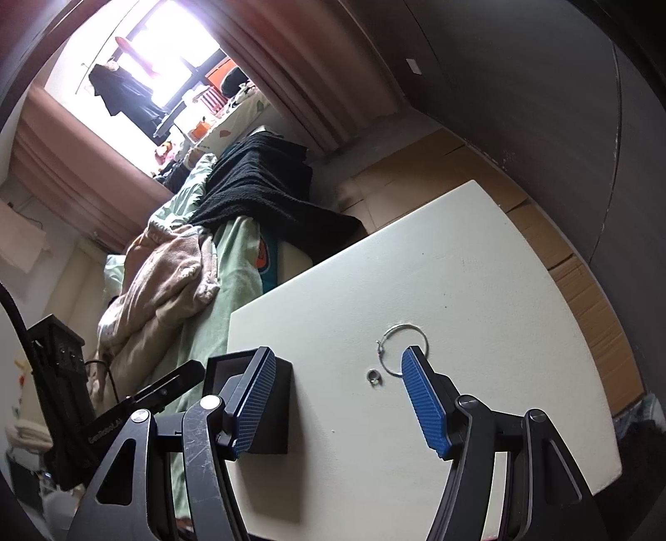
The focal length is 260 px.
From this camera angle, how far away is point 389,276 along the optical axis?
281 millimetres

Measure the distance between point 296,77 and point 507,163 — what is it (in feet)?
3.664

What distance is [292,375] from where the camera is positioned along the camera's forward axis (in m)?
0.291

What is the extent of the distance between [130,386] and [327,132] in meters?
1.537

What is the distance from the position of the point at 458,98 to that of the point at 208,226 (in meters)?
0.990

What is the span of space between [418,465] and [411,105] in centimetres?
173.5

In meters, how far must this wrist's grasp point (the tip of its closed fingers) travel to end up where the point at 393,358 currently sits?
0.122

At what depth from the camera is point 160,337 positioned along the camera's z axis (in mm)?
498

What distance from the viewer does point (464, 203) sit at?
263 millimetres

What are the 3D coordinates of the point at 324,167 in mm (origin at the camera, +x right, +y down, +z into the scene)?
(-76, -732, 1458)

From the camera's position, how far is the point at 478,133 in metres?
0.747

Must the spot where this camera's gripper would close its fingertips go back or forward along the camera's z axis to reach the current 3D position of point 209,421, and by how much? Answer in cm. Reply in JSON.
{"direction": "back", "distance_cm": 6.3}

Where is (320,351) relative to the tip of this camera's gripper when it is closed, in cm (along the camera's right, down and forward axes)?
(-1.9, 3.8, 15.7)

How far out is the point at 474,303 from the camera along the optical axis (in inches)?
8.29

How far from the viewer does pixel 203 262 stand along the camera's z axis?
1.862 feet

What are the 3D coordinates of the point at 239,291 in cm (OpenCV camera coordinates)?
(-20.0, 1.1, 50.2)

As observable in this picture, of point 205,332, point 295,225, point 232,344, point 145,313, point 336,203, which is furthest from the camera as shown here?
point 336,203

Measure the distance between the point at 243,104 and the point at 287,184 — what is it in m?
0.797

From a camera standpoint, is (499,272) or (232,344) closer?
(499,272)

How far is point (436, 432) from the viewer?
0.070 m

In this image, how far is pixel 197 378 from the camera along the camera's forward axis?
15.8 cm

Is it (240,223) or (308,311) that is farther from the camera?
(240,223)

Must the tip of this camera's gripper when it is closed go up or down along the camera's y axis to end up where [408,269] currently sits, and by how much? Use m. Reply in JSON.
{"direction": "up", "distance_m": 0.055}

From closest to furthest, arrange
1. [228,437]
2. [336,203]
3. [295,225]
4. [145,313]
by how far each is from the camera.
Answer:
1. [228,437]
2. [145,313]
3. [295,225]
4. [336,203]

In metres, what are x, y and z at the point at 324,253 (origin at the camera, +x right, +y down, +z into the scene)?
(-0.045, -0.118, 0.920)

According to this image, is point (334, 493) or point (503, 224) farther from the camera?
point (503, 224)

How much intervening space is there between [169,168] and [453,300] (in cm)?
235.2
